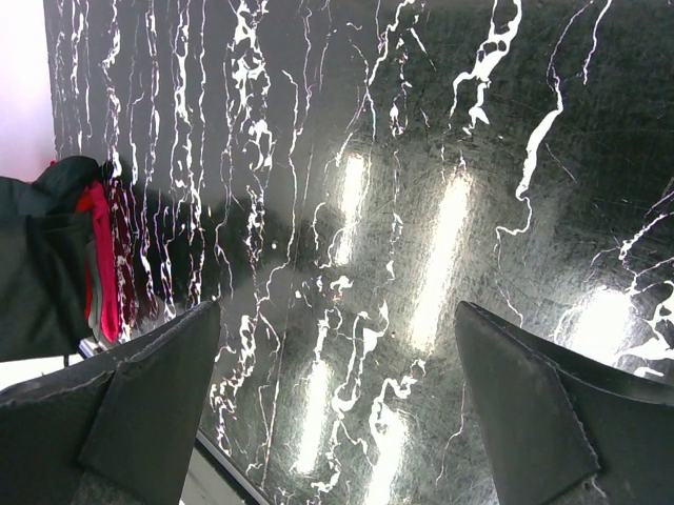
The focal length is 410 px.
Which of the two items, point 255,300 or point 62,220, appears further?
point 62,220

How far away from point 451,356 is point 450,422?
0.050m

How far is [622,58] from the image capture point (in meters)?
0.189

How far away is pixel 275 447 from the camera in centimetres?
42.9

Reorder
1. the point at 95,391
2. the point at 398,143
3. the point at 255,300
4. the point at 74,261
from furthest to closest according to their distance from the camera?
the point at 74,261 > the point at 255,300 > the point at 398,143 > the point at 95,391

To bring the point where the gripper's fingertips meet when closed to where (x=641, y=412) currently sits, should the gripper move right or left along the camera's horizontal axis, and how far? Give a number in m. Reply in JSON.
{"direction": "right", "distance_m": 0.045}

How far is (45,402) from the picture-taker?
6.4 cm

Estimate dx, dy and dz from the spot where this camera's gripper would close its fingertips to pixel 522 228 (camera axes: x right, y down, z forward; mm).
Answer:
(104, -35, 82)

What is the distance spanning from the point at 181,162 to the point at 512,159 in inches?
13.77

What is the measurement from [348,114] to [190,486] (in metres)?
0.559

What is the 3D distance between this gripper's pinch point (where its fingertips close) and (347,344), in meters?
0.194

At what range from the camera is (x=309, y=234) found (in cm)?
34.1

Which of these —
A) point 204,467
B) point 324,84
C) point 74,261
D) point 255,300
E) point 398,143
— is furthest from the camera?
point 74,261

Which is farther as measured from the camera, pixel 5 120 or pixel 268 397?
pixel 5 120

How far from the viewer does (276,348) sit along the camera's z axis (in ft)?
1.302

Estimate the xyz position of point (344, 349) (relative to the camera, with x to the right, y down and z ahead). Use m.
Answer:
(0.003, 0.076, 0.338)

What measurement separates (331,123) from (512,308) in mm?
180

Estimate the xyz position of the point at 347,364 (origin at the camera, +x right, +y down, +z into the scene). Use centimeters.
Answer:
(0.5, 8.9, 34.0)

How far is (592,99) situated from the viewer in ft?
0.653

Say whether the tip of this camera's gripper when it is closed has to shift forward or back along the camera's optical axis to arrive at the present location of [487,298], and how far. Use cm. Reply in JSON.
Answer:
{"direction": "forward", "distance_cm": 10.3}

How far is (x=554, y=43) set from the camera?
205 millimetres

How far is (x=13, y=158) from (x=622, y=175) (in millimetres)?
863

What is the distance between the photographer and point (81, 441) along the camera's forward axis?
7.1cm

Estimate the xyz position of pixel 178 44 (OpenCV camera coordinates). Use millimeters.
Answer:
(-164, -214, 412)

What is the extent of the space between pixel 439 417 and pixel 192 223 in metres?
0.323

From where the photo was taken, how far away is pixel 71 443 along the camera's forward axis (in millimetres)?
68

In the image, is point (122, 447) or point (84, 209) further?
point (84, 209)
